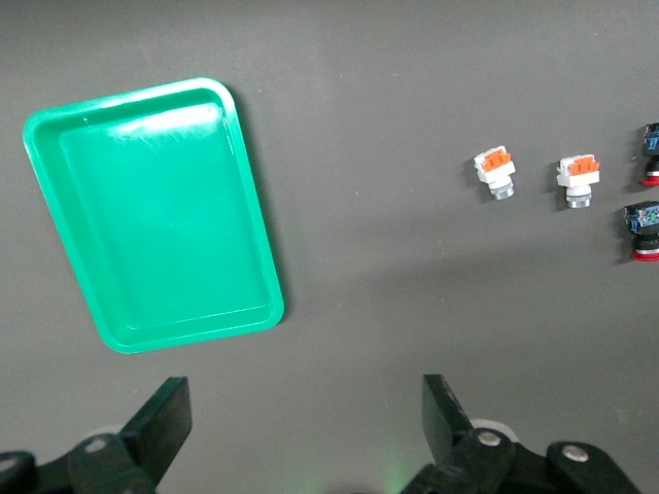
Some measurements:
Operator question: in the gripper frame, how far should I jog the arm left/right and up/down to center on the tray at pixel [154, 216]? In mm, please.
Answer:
To line the gripper up with the tray at pixel [154, 216] in its own frame, it should move 230 mm left and 76 mm up.
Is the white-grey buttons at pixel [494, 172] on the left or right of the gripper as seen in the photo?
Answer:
Right, no doubt.
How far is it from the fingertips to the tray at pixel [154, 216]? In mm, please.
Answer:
Distance is 450 mm.
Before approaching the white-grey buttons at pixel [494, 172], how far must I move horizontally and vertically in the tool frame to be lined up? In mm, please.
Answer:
Aligning the claw with the white-grey buttons at pixel [494, 172] in the end effector's frame takes 210 mm right and 131 mm up.
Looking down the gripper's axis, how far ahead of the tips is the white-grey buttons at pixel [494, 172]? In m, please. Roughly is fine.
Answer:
The white-grey buttons at pixel [494, 172] is 0.34 m ahead.
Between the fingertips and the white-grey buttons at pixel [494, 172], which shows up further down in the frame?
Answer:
In the frame, the fingertips appear further down.
